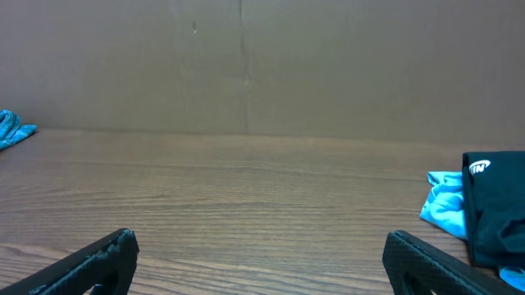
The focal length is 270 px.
[request] Is the white logo within a radius of 60 cm around the gripper fingertips?
[reply] Yes.
